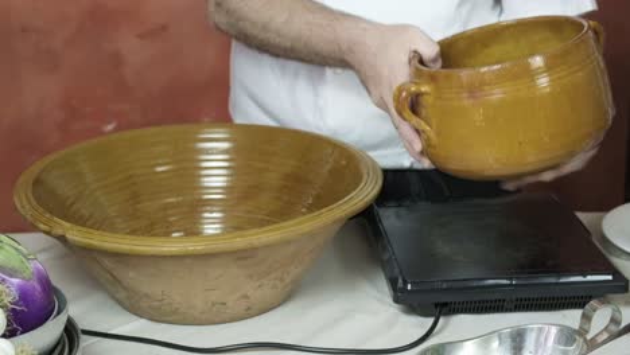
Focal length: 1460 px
the large ceramic bowl near <198, 213> maximum length (meters) = 0.47
the large ceramic bowl near <198, 213> z distance from camera (meters) = 2.03
the ceramic pot's second handle near <408, 113> to the bowl rim near <197, 241> dist (meters) = 0.29
depth of the bowl rim near <197, 241> (meters) = 1.71
